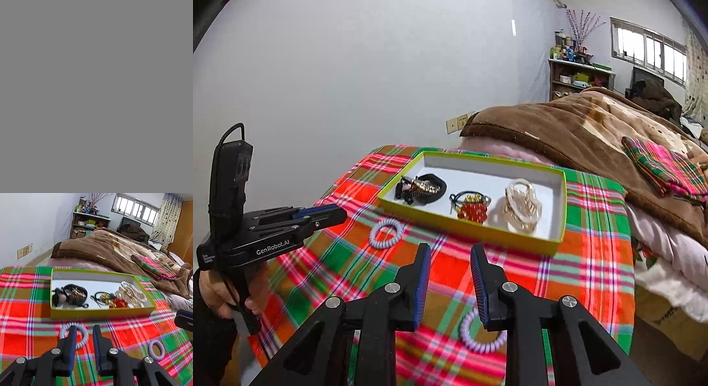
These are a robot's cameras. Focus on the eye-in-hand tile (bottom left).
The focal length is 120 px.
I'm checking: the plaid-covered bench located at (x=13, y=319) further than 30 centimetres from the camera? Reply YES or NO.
NO
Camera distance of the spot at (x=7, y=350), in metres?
0.13 metres
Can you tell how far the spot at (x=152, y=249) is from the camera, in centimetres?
161 centimetres
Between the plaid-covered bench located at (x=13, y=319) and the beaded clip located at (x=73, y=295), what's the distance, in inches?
5 inches
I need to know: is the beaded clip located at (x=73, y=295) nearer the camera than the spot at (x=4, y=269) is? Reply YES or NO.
YES
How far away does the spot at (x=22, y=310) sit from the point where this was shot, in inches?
8 inches
